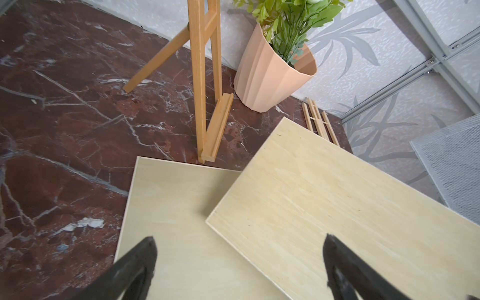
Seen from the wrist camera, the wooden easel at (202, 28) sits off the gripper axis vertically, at 12.0 cm up.
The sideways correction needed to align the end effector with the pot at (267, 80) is 7.4 cm to the right.
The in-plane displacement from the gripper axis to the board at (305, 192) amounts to 12.7 cm to the right and 12.4 cm down.
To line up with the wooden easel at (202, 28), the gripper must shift left.
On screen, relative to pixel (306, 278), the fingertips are higher.
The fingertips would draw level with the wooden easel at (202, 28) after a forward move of 19.9 cm.
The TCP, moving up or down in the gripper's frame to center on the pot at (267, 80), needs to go 4.0 cm up.
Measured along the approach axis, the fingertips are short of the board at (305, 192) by 18.7 cm.
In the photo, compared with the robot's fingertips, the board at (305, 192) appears higher.
